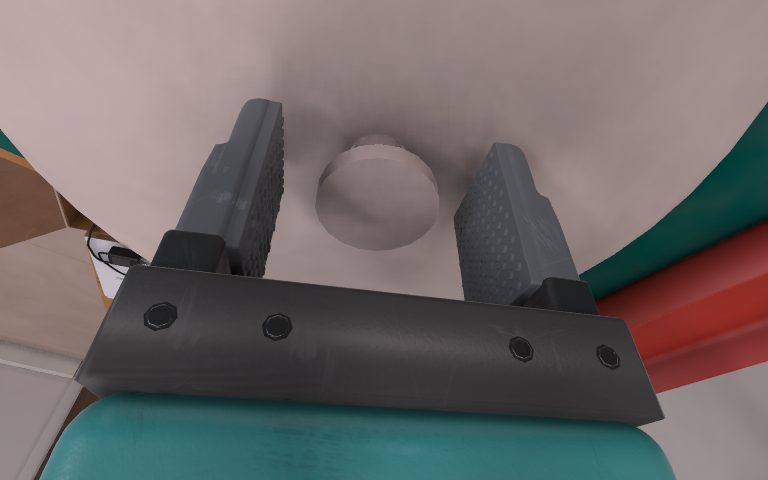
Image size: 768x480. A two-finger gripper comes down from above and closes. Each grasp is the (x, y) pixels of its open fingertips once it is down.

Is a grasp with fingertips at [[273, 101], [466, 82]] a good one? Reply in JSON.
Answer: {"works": false, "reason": "slips"}

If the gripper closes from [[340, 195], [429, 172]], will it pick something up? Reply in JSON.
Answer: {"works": false, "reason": "too_narrow"}

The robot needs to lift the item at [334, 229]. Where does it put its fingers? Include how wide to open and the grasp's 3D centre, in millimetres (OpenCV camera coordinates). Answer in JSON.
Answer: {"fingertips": [[293, 168], [465, 169]], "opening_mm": 62, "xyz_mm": [-2, -25, 136]}

